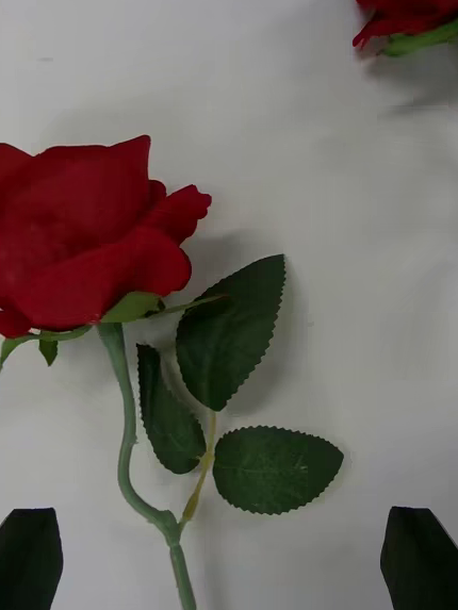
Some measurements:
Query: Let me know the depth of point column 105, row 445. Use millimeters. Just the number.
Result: 187
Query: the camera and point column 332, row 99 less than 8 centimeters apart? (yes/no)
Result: No
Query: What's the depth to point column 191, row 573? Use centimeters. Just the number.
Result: 18.1
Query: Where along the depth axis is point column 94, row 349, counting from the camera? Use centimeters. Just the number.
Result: 18.9
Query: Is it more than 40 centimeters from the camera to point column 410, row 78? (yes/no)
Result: No
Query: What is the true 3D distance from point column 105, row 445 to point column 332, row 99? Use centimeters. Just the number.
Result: 18.7
